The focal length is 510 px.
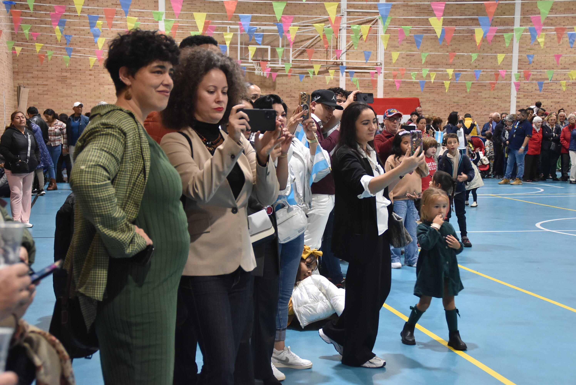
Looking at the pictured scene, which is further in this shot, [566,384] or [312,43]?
[312,43]

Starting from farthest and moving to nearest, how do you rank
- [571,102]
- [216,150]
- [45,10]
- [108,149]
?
[571,102] > [45,10] > [216,150] > [108,149]

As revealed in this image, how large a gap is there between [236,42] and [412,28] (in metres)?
6.48

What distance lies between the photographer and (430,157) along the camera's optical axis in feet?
21.7

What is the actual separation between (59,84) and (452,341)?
54.1 ft

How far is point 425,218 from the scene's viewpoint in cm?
382

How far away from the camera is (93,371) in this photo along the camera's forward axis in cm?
319

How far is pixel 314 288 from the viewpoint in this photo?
4.09 meters

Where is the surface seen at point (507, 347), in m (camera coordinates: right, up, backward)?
(1.56, -1.10, -3.62)

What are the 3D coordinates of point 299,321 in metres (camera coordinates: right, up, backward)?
(0.09, -1.00, -3.97)

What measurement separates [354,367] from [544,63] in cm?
1903

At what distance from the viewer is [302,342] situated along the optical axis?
3773mm

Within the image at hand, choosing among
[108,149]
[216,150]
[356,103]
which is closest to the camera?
[108,149]

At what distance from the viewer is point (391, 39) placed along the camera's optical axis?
18.6 m

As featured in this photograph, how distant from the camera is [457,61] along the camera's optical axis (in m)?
19.0

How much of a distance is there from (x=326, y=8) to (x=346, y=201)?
7.87 m

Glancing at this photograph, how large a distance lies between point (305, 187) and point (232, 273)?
4.79ft

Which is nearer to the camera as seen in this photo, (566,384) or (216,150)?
(216,150)

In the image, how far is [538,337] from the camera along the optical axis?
3.81 m

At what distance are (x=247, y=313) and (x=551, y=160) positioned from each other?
15357 millimetres

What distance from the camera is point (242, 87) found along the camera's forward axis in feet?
7.41

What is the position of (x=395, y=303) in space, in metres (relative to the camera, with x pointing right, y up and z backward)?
(0.99, -1.02, -4.69)
